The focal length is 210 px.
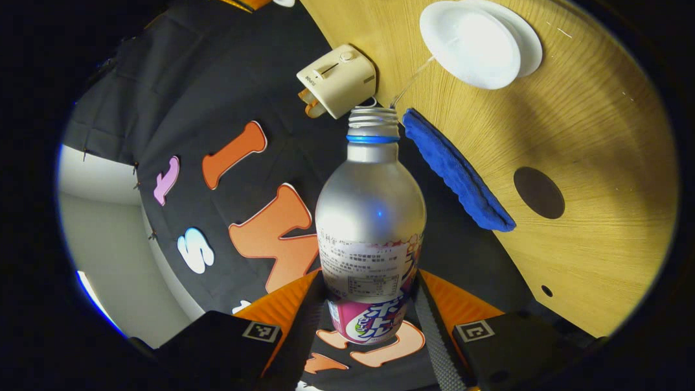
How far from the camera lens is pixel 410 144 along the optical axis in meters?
0.540

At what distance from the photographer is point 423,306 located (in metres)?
0.101

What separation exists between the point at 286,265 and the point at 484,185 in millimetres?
565

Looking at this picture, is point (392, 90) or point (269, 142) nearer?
point (392, 90)

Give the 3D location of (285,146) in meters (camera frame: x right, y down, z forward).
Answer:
(-0.201, -0.176, 0.632)

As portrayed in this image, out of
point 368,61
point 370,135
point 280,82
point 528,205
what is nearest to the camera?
point 370,135

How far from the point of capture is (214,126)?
58.9 cm

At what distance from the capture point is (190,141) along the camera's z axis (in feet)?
1.983

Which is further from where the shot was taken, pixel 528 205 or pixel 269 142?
pixel 269 142

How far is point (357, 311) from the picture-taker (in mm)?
109

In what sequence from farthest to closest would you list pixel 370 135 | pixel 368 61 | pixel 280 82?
pixel 280 82
pixel 368 61
pixel 370 135

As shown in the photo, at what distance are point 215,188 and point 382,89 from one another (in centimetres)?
67.4

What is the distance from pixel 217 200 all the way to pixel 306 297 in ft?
2.360

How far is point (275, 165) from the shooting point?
0.637 meters

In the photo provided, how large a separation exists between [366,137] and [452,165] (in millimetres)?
346

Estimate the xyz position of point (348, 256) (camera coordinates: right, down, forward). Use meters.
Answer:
(0.000, 0.033, 0.095)

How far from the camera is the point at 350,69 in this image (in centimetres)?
37.4

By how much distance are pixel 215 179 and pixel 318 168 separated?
1.336 ft

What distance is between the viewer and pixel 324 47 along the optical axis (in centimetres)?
48.0

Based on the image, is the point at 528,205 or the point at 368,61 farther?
the point at 368,61

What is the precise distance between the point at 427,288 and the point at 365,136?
0.107 m

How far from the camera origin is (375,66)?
37.5 cm

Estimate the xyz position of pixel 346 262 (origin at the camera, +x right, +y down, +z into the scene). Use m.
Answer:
(-0.001, 0.037, 0.097)
